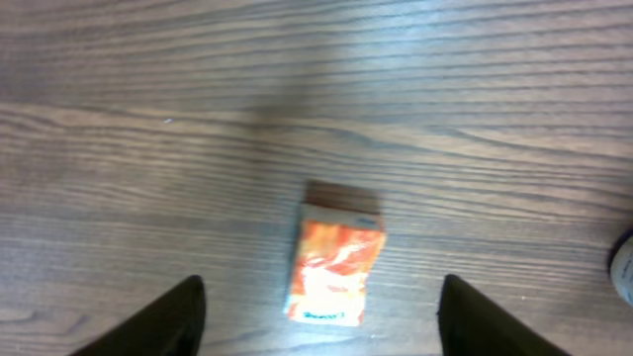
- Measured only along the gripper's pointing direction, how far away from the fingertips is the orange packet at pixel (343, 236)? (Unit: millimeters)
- That'd be 85 millimeters.
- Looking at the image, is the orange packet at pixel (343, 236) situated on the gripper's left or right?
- The orange packet at pixel (343, 236)? right.
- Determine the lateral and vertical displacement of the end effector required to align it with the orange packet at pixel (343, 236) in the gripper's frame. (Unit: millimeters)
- Move 16 millimeters right and 42 millimeters down.
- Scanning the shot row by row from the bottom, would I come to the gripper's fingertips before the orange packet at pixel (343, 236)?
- Yes.
